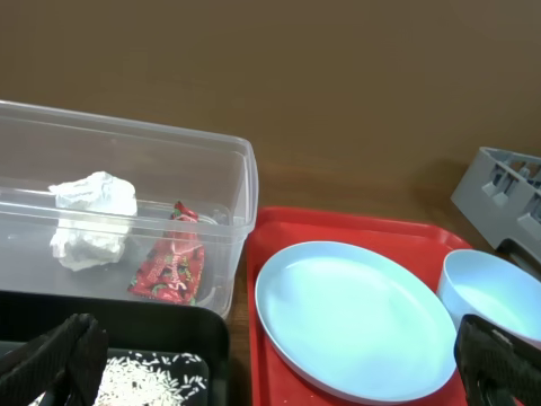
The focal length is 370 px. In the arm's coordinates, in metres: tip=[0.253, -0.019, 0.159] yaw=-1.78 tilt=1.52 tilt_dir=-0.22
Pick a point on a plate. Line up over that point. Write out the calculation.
Plate: pixel (356, 321)
Where the gripper would land: below the image
Gap right in the image: about 0.106 m
Gap up in the image: about 0.178 m
Image right, in the arm's axes = (cos(yaw), sin(yaw)) = (cos(-1.78), sin(-1.78)) = (-0.208, -0.978)
Image up, in the arm's axes = (-sin(yaw), cos(yaw)) = (0.978, -0.208)
Move = gap right * image right + gap up * image up = 0.106 * (-0.208, -0.978) + 0.178 * (0.978, -0.208) = (0.152, -0.141) m
Goal = tip + move = (0.253, -0.019) + (0.152, -0.141) = (0.405, -0.160) m
Distance to move = sqrt(0.152^2 + (-0.141)^2) = 0.207 m
Lined up before the move (within 0.02 m)? 0.207 >= 0.02, so no
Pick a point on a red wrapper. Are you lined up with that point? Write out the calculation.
Red wrapper: pixel (166, 281)
Where the gripper would land: below the image
Gap right in the image: about -0.071 m
Gap up in the image: about 0.179 m
Image right, in the arm's axes = (cos(yaw), sin(yaw)) = (cos(-1.78), sin(-1.78)) = (-0.208, -0.978)
Image up, in the arm's axes = (-sin(yaw), cos(yaw)) = (0.978, -0.208)
Move = gap right * image right + gap up * image up = -0.071 * (-0.208, -0.978) + 0.179 * (0.978, -0.208) = (0.190, 0.032) m
Goal = tip + move = (0.253, -0.019) + (0.190, 0.032) = (0.443, 0.013) m
Distance to move = sqrt(0.190^2 + 0.032^2) = 0.193 m
Lined up (within 0.02 m)? 0.193 >= 0.02, so no
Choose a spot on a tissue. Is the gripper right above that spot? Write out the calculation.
Tissue: pixel (89, 241)
Where the gripper would land: below the image
Gap right in the image: about -0.143 m
Gap up in the image: about 0.195 m
Image right, in the arm's axes = (cos(yaw), sin(yaw)) = (cos(-1.78), sin(-1.78)) = (-0.208, -0.978)
Image up, in the arm's axes = (-sin(yaw), cos(yaw)) = (0.978, -0.208)
Move = gap right * image right + gap up * image up = -0.143 * (-0.208, -0.978) + 0.195 * (0.978, -0.208) = (0.220, 0.099) m
Goal = tip + move = (0.253, -0.019) + (0.220, 0.099) = (0.473, 0.080) m
Distance to move = sqrt(0.220^2 + 0.099^2) = 0.241 m
Lined up (within 0.02 m)? 0.241 >= 0.02, so no
